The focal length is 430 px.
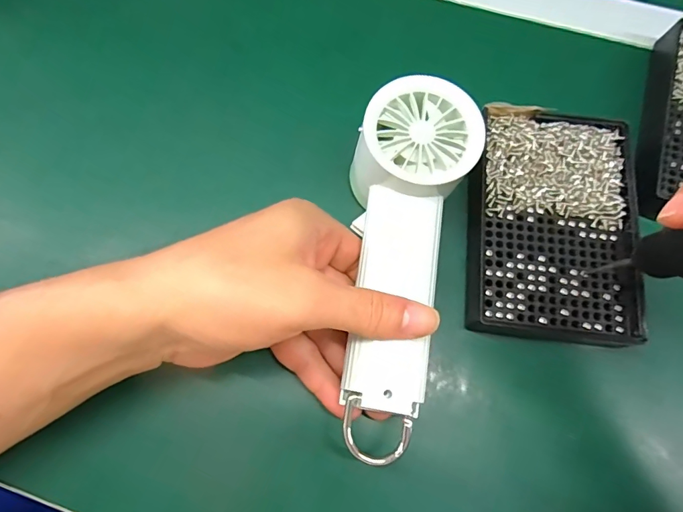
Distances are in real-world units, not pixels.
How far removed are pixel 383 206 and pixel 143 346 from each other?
140mm

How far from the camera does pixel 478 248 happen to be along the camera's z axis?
0.869ft

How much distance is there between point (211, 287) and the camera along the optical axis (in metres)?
0.168

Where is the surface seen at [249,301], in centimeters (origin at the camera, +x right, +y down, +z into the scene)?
(-3.7, 1.8, 17.0)

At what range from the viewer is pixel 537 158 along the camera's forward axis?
0.895 ft

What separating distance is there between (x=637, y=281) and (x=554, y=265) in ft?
0.136

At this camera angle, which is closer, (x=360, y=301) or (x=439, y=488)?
(x=360, y=301)

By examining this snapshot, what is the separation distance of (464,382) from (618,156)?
0.543 feet

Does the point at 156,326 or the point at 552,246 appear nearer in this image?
the point at 156,326

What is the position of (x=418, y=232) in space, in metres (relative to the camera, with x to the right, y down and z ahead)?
(0.040, -0.012, 0.235)

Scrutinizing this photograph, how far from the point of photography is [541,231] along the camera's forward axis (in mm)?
266

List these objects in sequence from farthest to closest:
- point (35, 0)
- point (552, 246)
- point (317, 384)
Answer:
1. point (35, 0)
2. point (552, 246)
3. point (317, 384)

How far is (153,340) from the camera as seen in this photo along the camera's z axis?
0.594 ft

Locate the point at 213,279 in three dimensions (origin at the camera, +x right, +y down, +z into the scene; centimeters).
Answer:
(-5.2, 0.9, 17.0)

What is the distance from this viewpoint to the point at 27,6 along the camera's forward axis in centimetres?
32.5

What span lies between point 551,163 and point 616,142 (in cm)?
4.5

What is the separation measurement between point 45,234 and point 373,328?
0.278 metres

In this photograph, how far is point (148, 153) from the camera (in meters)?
0.397

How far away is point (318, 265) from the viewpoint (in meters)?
0.225

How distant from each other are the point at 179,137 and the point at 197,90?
0.163 ft

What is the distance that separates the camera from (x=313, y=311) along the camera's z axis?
0.180 meters

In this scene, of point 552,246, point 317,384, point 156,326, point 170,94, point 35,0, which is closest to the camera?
point 156,326
